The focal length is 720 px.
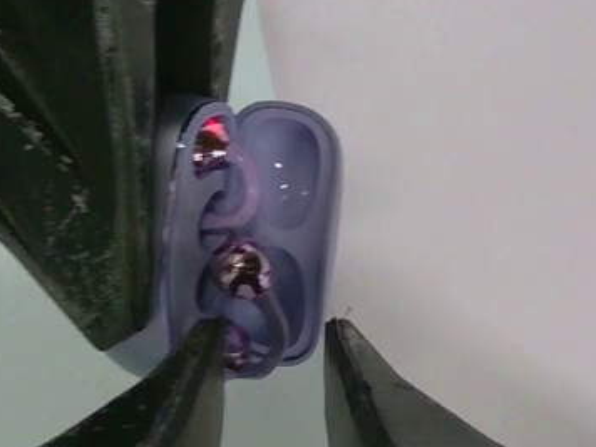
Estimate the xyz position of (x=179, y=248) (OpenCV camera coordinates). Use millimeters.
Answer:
(-23, 5, 140)

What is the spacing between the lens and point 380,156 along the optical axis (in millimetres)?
716

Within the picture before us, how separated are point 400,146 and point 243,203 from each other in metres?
0.57

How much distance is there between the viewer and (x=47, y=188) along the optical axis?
0.13m

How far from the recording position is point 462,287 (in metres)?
0.67

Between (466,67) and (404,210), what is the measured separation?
0.469 ft

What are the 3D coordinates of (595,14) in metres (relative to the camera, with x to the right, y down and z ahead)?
(0.247, -0.174, 0.611)

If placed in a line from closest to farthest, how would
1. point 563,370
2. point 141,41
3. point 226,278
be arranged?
point 141,41, point 226,278, point 563,370

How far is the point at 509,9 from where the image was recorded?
0.65 m

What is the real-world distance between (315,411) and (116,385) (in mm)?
241

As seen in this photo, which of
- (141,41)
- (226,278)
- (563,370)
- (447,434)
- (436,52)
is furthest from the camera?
(436,52)

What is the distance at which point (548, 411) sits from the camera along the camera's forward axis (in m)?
0.62

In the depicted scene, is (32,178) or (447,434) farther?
(32,178)

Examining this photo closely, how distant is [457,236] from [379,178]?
0.10 m

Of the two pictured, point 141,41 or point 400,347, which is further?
point 400,347

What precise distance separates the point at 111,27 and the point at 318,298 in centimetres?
7.7

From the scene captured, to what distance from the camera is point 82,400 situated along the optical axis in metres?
0.49

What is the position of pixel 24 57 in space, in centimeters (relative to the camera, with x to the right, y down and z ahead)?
(-4.7, -2.9, 12.4)

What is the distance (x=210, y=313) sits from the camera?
0.15 m

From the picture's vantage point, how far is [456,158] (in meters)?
0.67

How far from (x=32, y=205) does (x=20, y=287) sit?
1.210 ft

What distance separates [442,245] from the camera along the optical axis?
0.68 m
